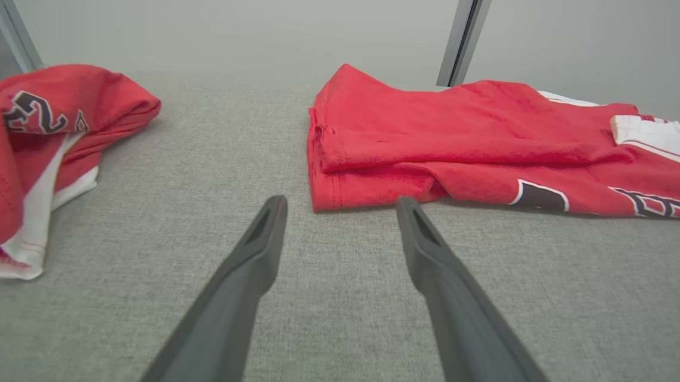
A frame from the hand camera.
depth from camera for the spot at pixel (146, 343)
13.3 cm
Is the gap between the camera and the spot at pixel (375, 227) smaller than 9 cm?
no
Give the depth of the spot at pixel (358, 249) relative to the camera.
17.3 cm
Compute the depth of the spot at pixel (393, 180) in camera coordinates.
19.7 cm
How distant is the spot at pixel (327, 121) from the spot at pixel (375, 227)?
10.3 cm
